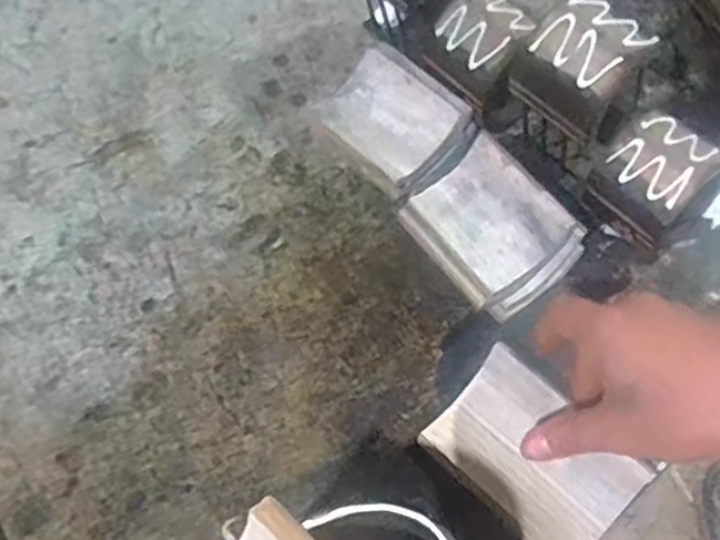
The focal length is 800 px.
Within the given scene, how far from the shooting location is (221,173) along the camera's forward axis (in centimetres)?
58.0

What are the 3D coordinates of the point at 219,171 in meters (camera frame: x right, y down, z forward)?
(-0.091, -0.066, 0.581)

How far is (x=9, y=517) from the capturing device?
1.589ft

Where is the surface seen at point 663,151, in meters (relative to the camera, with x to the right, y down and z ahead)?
(0.178, -0.070, 0.449)

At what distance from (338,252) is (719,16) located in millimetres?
303

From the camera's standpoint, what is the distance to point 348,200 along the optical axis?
552 millimetres

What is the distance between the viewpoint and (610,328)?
365mm

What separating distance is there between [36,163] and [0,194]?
3.1 cm

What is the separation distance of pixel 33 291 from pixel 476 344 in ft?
0.923

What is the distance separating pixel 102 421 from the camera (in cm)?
50.3

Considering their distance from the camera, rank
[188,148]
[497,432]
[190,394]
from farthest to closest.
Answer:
[188,148] → [190,394] → [497,432]

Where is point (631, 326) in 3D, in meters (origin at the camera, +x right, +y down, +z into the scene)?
(0.128, 0.026, 0.361)

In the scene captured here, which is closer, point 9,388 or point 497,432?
point 497,432

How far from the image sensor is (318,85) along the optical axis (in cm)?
59.8

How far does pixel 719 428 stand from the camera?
1.069 feet

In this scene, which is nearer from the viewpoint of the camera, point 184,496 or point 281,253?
point 184,496

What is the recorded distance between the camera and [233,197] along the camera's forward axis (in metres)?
0.569

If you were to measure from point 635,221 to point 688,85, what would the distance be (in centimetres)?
15.5

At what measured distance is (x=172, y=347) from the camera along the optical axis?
52.1 cm

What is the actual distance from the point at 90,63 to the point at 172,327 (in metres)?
0.231

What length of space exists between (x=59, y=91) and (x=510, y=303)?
1.203 feet

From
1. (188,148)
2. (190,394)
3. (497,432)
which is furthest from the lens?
(188,148)

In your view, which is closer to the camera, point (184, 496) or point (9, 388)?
point (184, 496)
